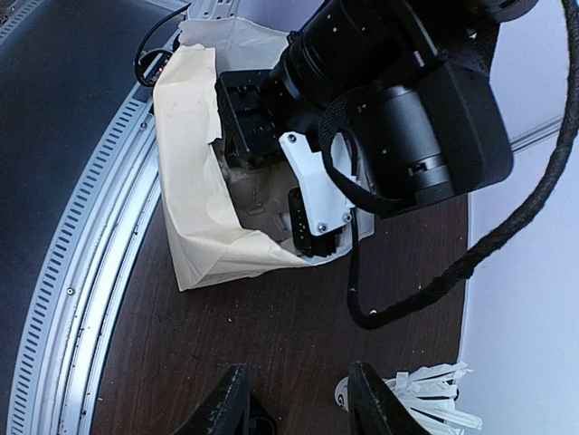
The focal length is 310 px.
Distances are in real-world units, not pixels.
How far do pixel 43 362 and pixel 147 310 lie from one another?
0.181 m

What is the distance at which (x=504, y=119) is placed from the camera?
0.631 m

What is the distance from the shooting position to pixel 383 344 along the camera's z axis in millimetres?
526

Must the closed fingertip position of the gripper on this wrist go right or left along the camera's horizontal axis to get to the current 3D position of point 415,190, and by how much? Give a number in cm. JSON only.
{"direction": "right", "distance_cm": 4.6}

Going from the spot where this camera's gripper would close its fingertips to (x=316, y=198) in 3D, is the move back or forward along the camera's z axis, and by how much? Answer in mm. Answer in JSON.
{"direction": "forward", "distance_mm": 109}

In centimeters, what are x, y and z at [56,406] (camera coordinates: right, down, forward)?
(-32.9, 26.4, 27.7)

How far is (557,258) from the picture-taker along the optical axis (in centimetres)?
49.1

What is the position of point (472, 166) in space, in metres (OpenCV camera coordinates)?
(0.065, -0.018, 0.098)

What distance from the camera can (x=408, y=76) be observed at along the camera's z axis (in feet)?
0.361

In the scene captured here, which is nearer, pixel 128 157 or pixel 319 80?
pixel 319 80

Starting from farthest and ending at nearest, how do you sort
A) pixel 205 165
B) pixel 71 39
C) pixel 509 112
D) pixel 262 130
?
1. pixel 509 112
2. pixel 71 39
3. pixel 205 165
4. pixel 262 130

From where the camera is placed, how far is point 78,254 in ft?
1.154

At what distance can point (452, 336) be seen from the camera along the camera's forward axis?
613 millimetres

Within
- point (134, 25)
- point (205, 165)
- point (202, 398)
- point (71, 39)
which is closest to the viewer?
point (205, 165)

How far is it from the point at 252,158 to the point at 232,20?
14.3 cm

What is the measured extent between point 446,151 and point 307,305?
41.5 cm

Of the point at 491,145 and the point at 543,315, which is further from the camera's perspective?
the point at 543,315

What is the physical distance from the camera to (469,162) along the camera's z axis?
99 mm

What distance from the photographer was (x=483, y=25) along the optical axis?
4.33 inches

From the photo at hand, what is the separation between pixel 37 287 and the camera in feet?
1.023

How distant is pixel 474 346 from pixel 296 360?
46.8 centimetres

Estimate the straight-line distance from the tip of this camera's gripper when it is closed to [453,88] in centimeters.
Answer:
11.7

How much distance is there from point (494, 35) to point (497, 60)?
557 mm

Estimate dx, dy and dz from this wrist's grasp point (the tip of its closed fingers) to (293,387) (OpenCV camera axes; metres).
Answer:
(-0.002, 0.218, 0.344)

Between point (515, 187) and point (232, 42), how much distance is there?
29.95 inches

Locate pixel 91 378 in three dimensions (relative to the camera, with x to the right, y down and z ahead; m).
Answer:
(-0.276, 0.222, 0.315)

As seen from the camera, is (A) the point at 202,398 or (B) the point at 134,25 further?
(B) the point at 134,25
